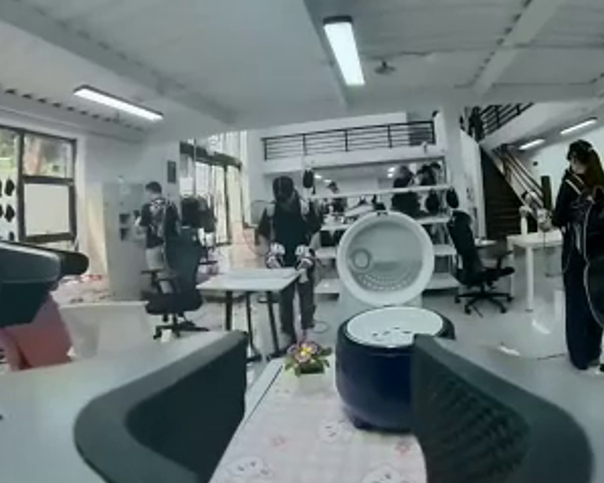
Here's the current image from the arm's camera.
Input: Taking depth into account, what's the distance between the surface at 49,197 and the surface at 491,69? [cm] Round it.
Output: 629cm.
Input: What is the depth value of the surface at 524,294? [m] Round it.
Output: 3.19m.
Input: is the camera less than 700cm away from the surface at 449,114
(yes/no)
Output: Yes.
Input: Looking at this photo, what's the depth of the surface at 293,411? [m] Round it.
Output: 0.76m.
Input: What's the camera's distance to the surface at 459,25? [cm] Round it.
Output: 219cm.
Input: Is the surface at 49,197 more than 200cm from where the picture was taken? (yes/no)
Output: Yes.
